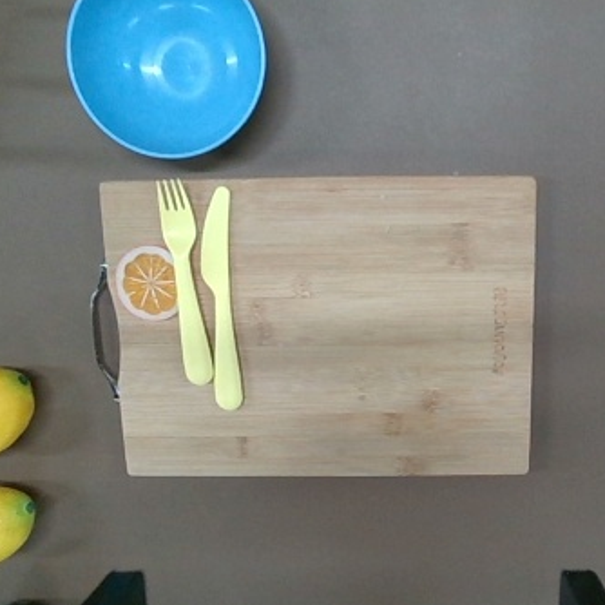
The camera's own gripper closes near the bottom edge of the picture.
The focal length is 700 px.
Q: For the fingers to point straight at the orange @ column 145, row 272, how much horizontal and vertical travel is needed (cm)? No need to be exact.
A: left: 18 centimetres, up: 7 centimetres
Q: How far in front of the tool tip does the orange @ column 145, row 272 sit along the gripper's axis, ignoring sideways offset (cm)? No need to be exact.
A: about 38 centimetres
